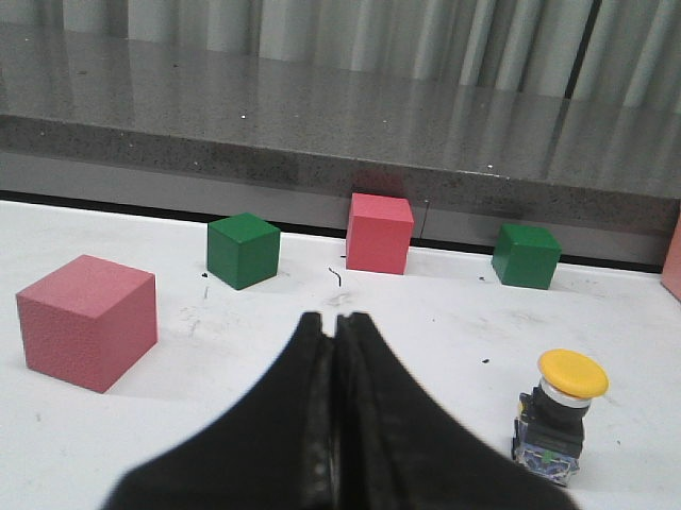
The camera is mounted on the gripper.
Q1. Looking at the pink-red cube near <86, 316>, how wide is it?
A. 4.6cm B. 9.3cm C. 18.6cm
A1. B

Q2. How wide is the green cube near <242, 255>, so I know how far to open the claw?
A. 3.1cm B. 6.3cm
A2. B

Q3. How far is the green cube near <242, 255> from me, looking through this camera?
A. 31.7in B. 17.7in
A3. B

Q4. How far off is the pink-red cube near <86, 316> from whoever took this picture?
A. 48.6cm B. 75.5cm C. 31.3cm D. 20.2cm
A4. C

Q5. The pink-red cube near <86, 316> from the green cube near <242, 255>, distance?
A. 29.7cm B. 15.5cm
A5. B

